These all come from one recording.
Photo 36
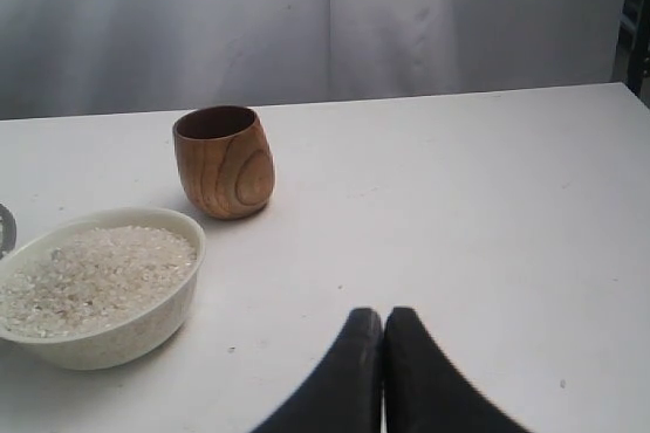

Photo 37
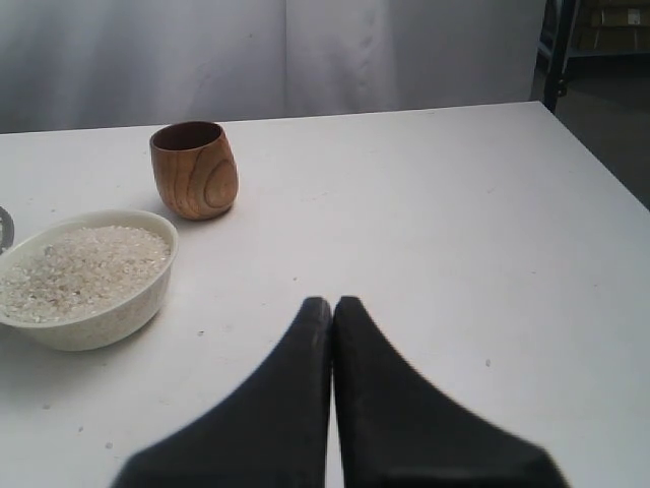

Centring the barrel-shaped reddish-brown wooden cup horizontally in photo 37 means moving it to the right.
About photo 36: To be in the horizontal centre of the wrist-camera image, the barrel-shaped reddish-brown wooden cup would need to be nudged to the right.
